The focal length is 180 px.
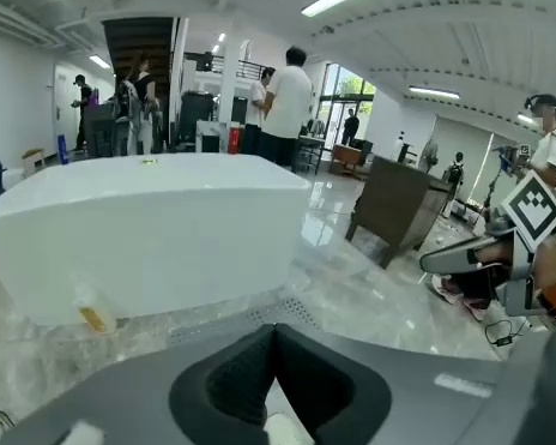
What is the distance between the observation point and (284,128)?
1.693 metres

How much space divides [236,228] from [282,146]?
1.499 m

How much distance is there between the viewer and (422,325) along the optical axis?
2.585ft

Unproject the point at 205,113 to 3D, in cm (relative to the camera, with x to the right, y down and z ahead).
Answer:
(-125.6, -192.3, 280.2)

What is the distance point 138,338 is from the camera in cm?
53.4

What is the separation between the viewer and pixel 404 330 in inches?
29.75

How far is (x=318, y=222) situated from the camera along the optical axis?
5.730ft

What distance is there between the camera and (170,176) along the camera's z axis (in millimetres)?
574

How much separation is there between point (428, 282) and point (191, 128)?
386.5 centimetres

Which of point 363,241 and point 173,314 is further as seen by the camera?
point 363,241

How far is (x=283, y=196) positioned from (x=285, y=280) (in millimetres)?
541

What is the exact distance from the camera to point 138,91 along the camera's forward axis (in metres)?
1.491

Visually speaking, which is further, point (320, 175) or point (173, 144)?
point (320, 175)

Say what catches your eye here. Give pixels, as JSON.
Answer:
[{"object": "small yellowish bottle", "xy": [92, 317]}]

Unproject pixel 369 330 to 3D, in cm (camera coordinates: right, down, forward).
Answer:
(45.5, 52.8, 74.8)

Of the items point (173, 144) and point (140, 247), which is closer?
point (140, 247)

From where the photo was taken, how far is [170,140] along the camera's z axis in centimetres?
285.9

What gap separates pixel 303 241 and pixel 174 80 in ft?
11.604
